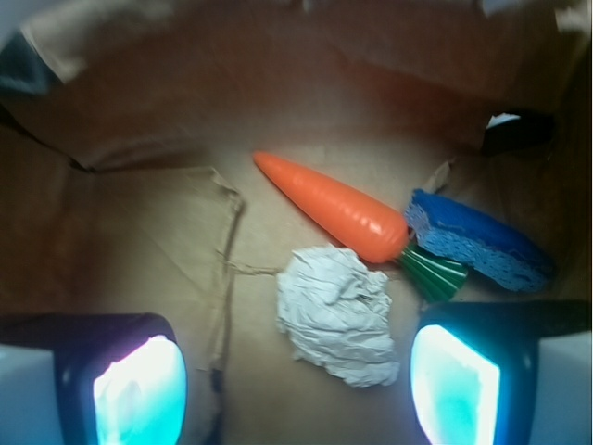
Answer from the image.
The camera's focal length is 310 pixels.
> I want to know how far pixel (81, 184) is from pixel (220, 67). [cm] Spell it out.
eleven centimetres
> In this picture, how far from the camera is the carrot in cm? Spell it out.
fifteen centimetres
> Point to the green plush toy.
green plush toy not visible
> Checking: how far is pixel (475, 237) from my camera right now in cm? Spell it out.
thirteen centimetres
